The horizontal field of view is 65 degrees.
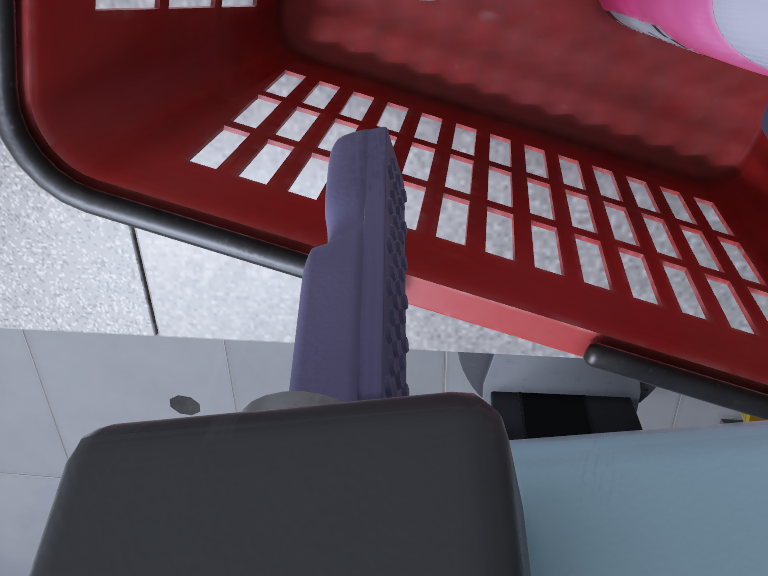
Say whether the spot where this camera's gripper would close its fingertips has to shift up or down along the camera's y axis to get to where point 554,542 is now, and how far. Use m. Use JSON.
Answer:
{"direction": "down", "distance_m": 0.047}

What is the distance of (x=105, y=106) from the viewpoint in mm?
270

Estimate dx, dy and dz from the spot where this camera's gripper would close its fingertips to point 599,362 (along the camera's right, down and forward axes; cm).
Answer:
(8.5, 5.6, 12.9)

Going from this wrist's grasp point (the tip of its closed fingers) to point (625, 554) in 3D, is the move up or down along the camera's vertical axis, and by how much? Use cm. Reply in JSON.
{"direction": "down", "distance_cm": 4.7}

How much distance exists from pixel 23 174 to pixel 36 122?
31.9cm

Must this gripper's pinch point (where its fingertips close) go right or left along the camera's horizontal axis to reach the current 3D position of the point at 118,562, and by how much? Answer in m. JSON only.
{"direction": "left", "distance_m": 0.019}

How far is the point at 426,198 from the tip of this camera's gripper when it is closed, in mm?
191

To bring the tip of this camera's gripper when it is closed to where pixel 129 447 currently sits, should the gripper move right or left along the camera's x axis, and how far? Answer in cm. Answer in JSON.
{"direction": "left", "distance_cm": 2.1}

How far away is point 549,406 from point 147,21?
1111mm

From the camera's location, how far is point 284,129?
1.511 ft

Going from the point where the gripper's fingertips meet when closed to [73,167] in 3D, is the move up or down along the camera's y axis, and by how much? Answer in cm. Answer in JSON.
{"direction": "up", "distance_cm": 2.4}

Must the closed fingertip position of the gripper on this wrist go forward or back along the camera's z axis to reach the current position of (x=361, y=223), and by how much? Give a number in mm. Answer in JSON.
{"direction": "back", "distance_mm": 18}

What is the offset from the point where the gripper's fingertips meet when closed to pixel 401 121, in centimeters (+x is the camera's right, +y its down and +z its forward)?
(1.0, -9.9, 33.0)

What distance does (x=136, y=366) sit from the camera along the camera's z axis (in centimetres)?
172.6

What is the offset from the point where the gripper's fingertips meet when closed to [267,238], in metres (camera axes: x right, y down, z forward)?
(-0.051, 0.005, 0.132)

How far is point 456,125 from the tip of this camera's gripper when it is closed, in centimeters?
30.4

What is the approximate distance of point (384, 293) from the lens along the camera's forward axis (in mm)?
88

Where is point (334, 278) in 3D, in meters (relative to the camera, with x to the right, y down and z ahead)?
(-0.007, -0.001, 0.090)

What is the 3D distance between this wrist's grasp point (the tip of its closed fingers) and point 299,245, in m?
0.14

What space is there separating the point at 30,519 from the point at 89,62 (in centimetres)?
235.1
